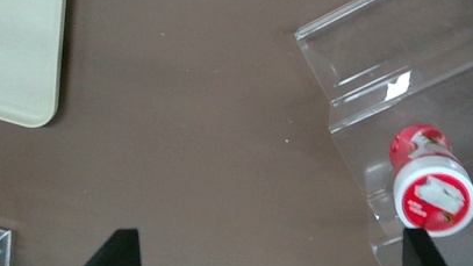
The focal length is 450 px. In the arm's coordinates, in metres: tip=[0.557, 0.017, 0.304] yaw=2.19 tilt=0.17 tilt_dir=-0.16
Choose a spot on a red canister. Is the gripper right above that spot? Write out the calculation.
Red canister: pixel (431, 184)
Spot straight below the gripper: (331, 53)
Error right in the picture ≈ 0.078 m
Error up in the picture ≈ -0.054 m
Picture right, in the arm's axes = (cos(yaw), sin(yaw)) = (cos(2.19), sin(2.19)) = (-0.580, 0.814)
Picture up, in the arm's axes = (-sin(yaw), cos(yaw)) = (-0.814, -0.580)
Move = error right · picture right + error up · picture up = 0.078 · (-0.580, 0.814) + (-0.054) · (-0.814, -0.580) = (-0.001, 0.095) m
Target = tip + move = (0.557, 0.017) + (-0.001, 0.095) = (0.556, 0.112) m
Length of the move = √((-0.001)² + 0.095²) = 0.095 m
Lined up (within 0.02 m)? 0.095 ≥ 0.02, so no
